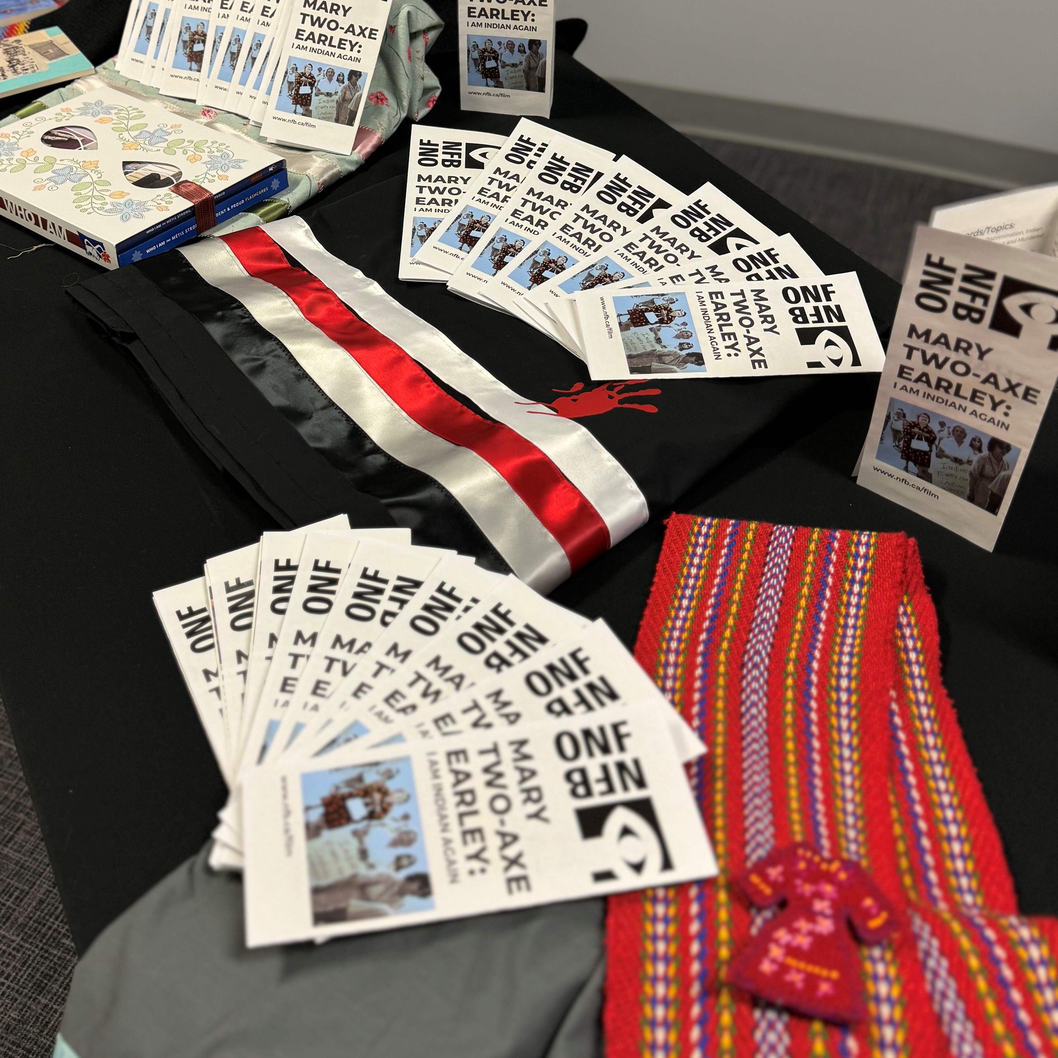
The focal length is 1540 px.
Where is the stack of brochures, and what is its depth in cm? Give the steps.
Location: (424, 737)
Edges: (159, 616), (710, 847)
Apparent size = sqrt((710 - 159)^2 + (847 - 616)^2) = 597 px
Physical size: about 27.7 cm
Depth = focal length * physical size / apparent size = 1540 * 27.7 / 597 = 71.5 cm
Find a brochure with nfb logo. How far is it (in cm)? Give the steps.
Location: (469, 827)
Edges: (249, 857), (689, 790)
Apparent size = sqrt((689 - 249)^2 + (857 - 790)^2) = 445 px
Physical size: about 19.8 cm
Depth = focal length * physical size / apparent size = 1540 * 19.8 / 445 = 68.5 cm
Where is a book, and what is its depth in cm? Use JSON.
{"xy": [112, 174], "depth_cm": 114.1}
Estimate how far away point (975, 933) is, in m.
0.640
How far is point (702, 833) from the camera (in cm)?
67.4
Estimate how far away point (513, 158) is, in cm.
116.7
